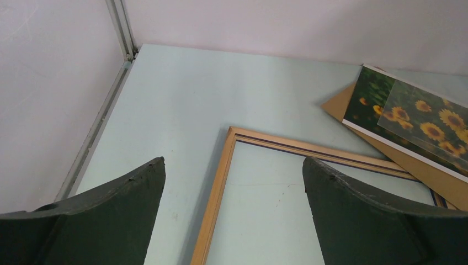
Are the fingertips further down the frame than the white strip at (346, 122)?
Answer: Yes
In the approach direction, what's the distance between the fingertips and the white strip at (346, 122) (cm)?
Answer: 27.0 cm
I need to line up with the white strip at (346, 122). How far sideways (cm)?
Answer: Right by 24.6 cm
